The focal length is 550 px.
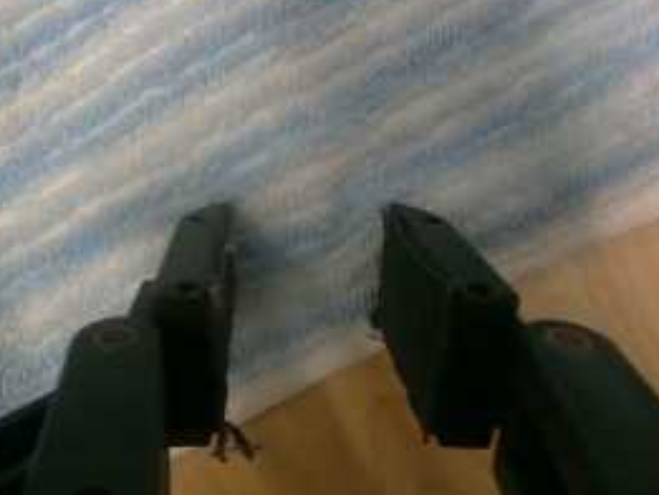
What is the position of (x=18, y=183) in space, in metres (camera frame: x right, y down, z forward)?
(-0.062, -0.013, 0.102)

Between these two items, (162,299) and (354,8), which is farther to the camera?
(354,8)

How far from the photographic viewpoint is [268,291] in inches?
4.42

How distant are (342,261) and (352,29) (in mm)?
46

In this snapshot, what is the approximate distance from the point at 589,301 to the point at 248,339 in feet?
0.231

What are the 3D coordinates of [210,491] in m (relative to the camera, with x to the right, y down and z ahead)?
(-0.026, 0.052, 0.117)

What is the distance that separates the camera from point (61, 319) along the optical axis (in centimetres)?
10.8

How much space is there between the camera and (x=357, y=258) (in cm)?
11.4

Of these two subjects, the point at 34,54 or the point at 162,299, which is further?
the point at 34,54

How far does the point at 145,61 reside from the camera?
0.335ft

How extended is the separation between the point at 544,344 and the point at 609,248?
5.8cm

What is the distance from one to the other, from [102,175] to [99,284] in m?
0.022

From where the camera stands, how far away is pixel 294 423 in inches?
4.61

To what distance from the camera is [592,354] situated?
0.070 m

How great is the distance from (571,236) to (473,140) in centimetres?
2.8

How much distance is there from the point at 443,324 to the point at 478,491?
0.066 metres

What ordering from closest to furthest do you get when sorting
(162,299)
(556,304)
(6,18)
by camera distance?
(162,299)
(6,18)
(556,304)

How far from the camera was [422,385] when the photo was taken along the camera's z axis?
82mm

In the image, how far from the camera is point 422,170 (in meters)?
0.113

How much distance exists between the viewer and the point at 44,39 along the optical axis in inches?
3.88

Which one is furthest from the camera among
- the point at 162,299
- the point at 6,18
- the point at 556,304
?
the point at 556,304

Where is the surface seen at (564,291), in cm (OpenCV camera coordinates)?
(4.7, 0.9, 12.0)
